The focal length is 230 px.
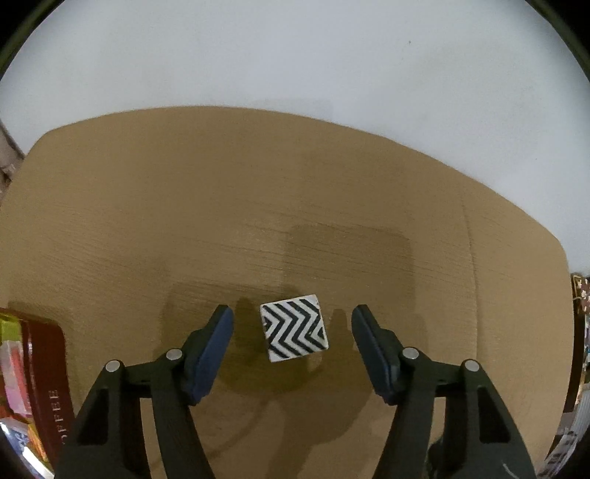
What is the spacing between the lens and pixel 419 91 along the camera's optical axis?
15.0 centimetres

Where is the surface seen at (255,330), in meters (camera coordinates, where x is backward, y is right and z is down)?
(-0.117, -0.022, 0.042)

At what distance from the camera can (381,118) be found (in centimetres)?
19.0

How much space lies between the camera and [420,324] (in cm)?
12.7

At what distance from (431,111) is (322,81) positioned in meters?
0.110

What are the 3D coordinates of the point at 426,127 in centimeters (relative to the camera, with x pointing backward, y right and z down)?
(-18.2, 13.4, -13.0)

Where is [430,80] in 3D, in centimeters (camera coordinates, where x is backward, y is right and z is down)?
(-13.5, 12.0, -15.5)

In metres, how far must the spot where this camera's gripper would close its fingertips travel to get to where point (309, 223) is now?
0.055

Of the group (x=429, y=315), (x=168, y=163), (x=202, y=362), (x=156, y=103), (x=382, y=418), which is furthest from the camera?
(x=156, y=103)

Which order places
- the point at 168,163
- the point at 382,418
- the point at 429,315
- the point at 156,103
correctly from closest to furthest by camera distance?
the point at 382,418, the point at 429,315, the point at 168,163, the point at 156,103

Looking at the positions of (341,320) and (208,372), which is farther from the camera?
(341,320)

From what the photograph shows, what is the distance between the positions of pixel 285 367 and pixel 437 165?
0.222 meters

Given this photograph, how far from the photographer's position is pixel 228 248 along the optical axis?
0.131m

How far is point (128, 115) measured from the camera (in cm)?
17.3

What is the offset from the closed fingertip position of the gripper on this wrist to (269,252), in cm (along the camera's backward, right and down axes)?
(-0.2, -1.6, -3.5)

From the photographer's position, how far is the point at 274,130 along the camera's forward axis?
0.173 meters

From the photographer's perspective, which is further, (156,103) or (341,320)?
(156,103)

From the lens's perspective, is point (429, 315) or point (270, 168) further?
point (270, 168)

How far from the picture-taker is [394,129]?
0.648ft

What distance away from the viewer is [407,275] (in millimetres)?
138

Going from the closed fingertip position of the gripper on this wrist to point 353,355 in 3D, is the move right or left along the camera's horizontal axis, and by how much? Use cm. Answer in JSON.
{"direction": "right", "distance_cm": 3.2}

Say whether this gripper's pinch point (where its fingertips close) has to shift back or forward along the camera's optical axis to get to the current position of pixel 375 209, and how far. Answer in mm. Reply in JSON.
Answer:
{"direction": "forward", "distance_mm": 23}

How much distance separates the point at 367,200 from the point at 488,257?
0.131m

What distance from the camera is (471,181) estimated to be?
0.189 metres

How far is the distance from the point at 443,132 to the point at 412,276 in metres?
0.168
